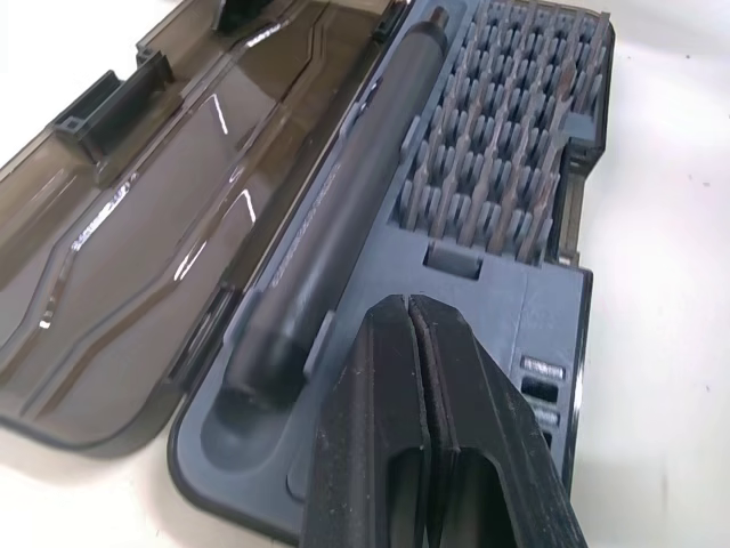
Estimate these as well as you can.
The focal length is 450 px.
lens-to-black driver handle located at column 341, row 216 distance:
11 cm
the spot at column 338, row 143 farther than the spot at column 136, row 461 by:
3 cm
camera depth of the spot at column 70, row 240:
12 cm
